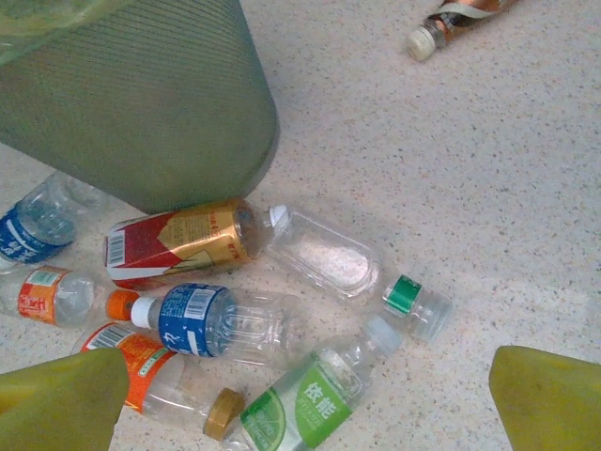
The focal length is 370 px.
1. How far is pixel (40, 147) from where the picture was taken, in mm?
~252 mm
2. Is pixel (159, 302) further away from the camera than pixel (386, 47)? Reply YES or NO.
NO
3. depth check: pixel (567, 33) beyond pixel (206, 427)? Reply YES or NO.
YES
4. Depth to pixel (145, 266), please. (in mm)
~339 mm
